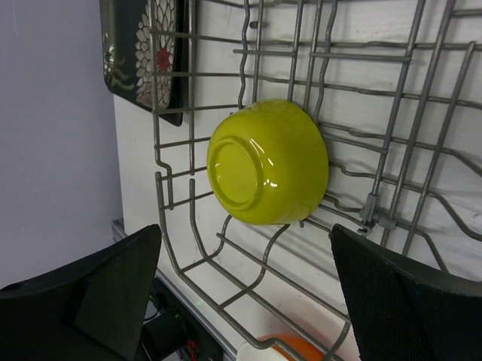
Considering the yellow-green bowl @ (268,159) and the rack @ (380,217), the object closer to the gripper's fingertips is the yellow-green bowl.
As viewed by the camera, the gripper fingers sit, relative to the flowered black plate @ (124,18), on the right.
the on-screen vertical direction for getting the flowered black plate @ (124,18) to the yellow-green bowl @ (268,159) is down
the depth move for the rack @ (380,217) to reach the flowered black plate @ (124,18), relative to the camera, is farther
